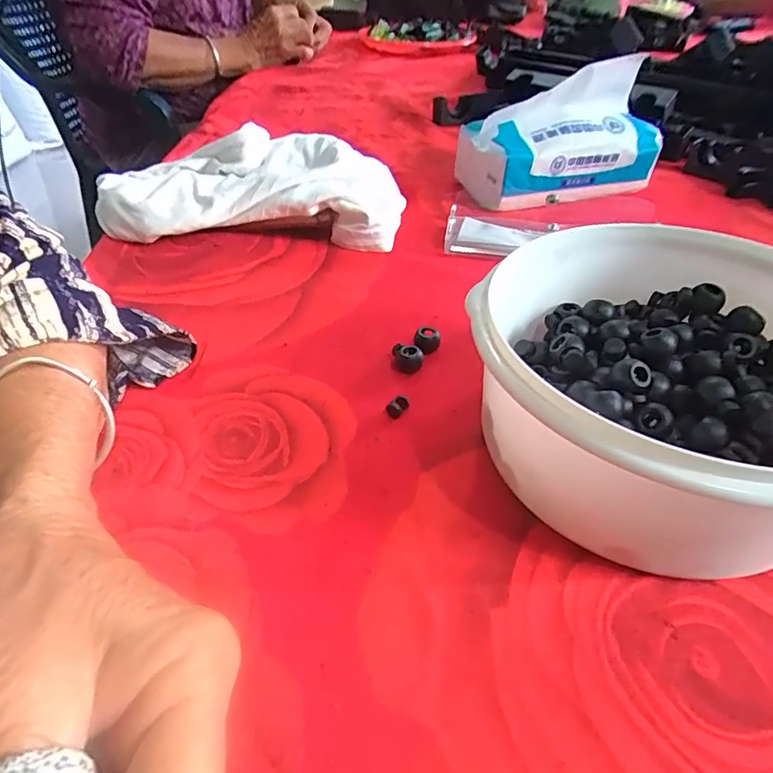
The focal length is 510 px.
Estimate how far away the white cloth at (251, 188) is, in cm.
41.8
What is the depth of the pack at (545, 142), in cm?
45.5
